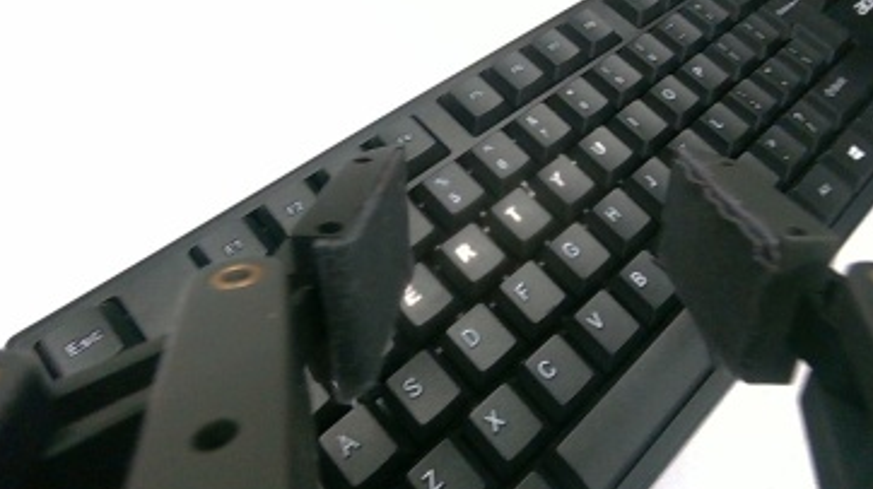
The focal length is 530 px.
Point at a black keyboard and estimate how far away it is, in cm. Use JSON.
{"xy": [789, 59], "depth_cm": 20.0}
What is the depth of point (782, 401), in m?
0.156
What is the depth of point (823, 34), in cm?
20.8
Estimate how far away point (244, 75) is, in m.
0.188
